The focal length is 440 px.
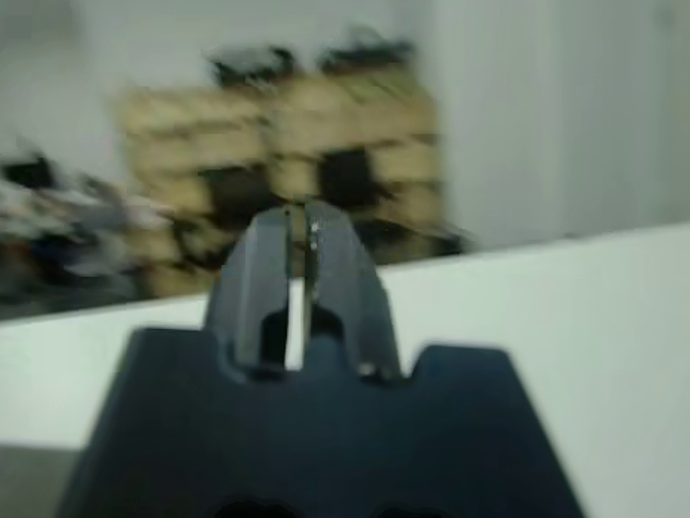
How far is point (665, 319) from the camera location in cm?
44.3

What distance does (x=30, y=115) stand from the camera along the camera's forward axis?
10.379ft

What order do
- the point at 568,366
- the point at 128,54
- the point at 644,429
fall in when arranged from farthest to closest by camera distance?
1. the point at 128,54
2. the point at 568,366
3. the point at 644,429

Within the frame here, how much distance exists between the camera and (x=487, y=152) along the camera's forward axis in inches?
99.62

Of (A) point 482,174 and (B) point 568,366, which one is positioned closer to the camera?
(B) point 568,366

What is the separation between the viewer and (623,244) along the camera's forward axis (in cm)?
67.8

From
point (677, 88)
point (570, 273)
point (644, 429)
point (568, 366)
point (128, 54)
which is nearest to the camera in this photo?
point (644, 429)

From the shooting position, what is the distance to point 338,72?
2.637 meters

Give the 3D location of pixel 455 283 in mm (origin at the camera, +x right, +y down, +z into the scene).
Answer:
(142, 32, 591)

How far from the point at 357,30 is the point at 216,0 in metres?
0.924

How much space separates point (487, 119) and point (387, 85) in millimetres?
610

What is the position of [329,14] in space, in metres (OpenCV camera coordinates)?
(-0.102, -1.571, 2.812)

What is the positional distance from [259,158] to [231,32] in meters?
0.858

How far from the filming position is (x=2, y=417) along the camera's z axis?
1.199 feet

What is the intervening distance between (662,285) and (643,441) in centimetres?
29.4

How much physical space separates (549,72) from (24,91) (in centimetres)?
362.3

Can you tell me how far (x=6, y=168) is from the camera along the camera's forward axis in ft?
9.554

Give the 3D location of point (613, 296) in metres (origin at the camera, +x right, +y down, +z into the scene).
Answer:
(0.282, 0.040, 0.504)

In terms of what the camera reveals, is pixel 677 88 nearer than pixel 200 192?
Yes

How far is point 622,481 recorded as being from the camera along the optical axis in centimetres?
26.0

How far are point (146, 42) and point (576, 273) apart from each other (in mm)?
2997

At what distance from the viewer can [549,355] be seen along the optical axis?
40.0 cm

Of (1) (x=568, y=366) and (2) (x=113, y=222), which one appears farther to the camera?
(2) (x=113, y=222)
